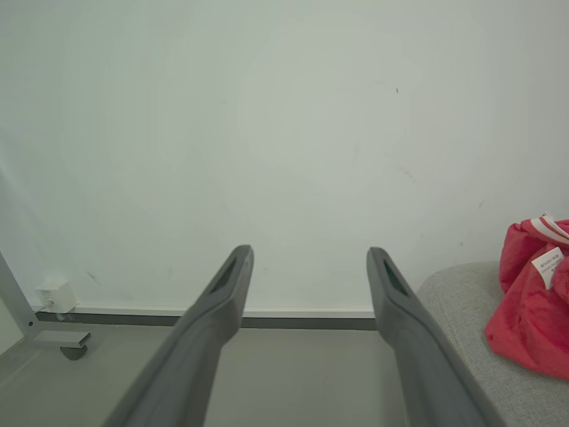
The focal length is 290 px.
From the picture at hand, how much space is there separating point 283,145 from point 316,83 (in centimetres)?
13.9

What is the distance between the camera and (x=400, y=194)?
0.622 meters

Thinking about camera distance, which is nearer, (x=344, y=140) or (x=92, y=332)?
(x=344, y=140)

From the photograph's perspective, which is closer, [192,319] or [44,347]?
[192,319]

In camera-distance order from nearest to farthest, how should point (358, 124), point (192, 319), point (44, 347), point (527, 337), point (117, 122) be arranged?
point (192, 319), point (527, 337), point (358, 124), point (117, 122), point (44, 347)

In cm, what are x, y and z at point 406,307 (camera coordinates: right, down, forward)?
(3.3, 2.6, 7.5)

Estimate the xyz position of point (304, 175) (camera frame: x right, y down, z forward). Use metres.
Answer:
(0.046, -0.084, 0.657)

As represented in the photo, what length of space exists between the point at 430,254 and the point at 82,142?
88.7cm

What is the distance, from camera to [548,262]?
22.0cm

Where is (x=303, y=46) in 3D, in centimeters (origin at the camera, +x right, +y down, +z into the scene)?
(3.7, -31.7, 57.1)

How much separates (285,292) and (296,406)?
0.278 metres

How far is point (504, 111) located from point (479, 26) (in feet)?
0.520

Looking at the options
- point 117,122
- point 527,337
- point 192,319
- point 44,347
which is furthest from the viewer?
point 44,347

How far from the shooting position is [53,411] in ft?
2.212

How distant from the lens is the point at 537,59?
481 mm

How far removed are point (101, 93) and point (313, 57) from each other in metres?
0.483

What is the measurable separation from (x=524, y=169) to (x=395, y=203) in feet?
0.873

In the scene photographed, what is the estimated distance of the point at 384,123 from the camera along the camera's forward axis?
58.2cm

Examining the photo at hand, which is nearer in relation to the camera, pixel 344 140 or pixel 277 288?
pixel 344 140

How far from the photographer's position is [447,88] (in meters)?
0.534

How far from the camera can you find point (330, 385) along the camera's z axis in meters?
0.625

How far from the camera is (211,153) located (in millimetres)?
689

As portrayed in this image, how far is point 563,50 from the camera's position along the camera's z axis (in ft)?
1.527
